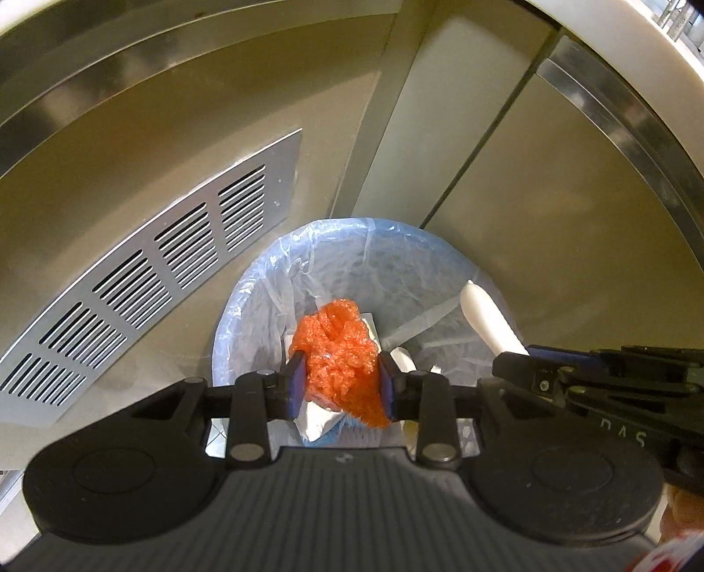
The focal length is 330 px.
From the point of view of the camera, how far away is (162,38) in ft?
0.20

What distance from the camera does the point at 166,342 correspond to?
0.20 metres

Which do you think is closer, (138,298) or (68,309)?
(68,309)

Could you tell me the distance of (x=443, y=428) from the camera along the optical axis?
70 millimetres

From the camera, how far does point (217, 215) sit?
0.515ft

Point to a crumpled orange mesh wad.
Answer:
(341, 352)

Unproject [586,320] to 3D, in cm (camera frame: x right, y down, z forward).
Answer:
(19.9, 3.3, 21.1)

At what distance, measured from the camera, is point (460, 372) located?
286 millimetres

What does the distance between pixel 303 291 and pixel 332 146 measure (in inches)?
5.35

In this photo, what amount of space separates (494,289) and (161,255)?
0.831 feet

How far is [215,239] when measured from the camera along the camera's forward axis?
6.77 inches

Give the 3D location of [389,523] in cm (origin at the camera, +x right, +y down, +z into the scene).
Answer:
(0.8, 4.0, 4.2)

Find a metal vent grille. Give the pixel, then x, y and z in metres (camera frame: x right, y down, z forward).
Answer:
[145,281], at (-0.098, 0.001, 0.143)

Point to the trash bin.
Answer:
(263, 281)

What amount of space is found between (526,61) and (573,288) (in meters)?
0.17

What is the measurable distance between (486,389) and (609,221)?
0.16 metres

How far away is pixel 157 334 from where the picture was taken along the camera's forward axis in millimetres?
187

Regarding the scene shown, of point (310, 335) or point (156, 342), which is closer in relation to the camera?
point (310, 335)

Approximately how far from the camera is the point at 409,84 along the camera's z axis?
0.667ft

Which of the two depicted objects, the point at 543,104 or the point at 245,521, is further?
the point at 543,104
